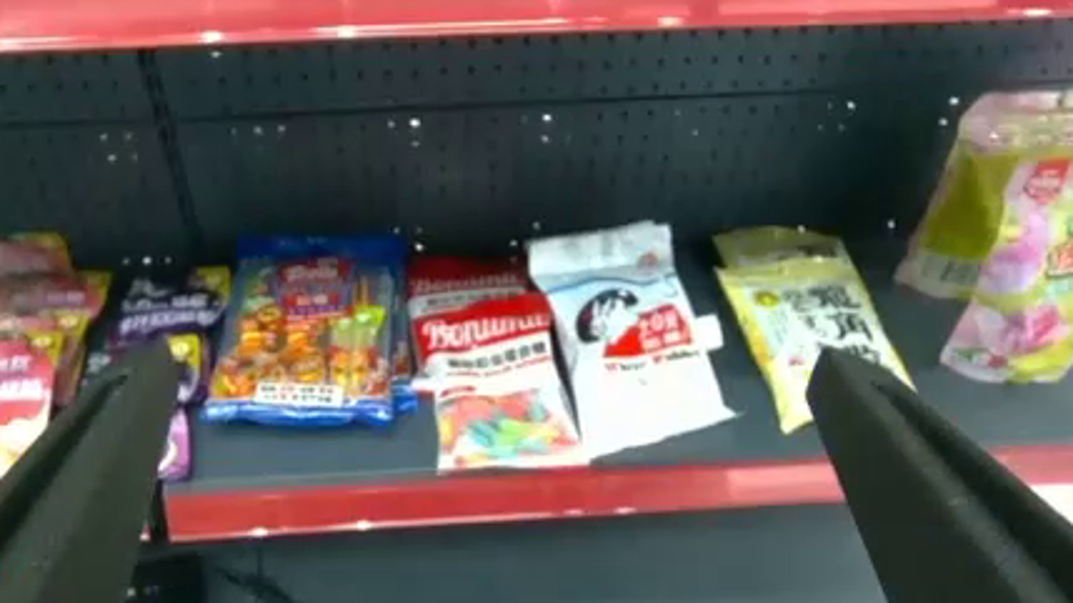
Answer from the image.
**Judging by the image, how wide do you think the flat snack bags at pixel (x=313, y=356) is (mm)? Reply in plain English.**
For the flat snack bags at pixel (x=313, y=356), the width is 164 millimeters.

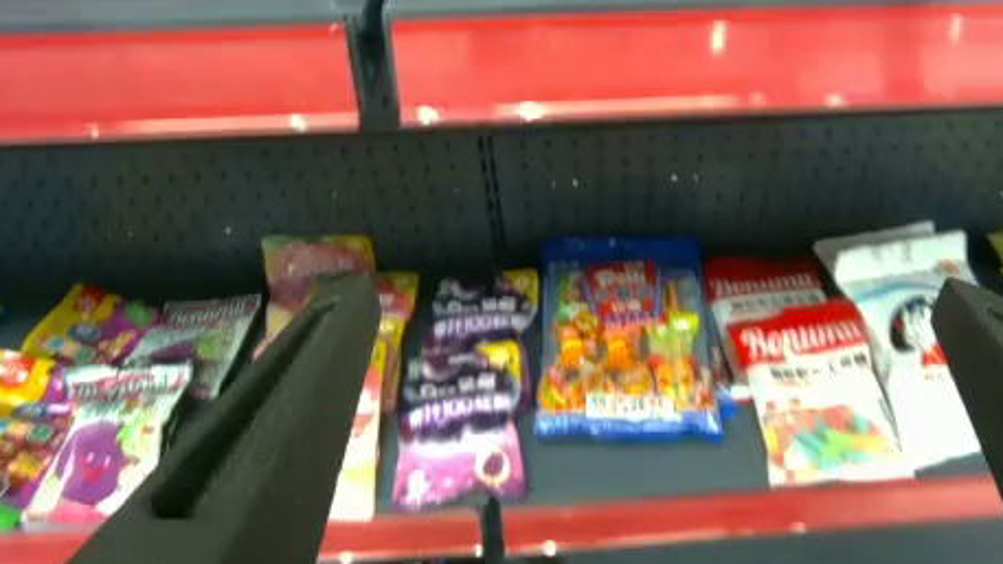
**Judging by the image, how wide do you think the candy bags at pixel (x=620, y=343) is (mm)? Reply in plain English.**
For the candy bags at pixel (x=620, y=343), the width is 148 millimeters.

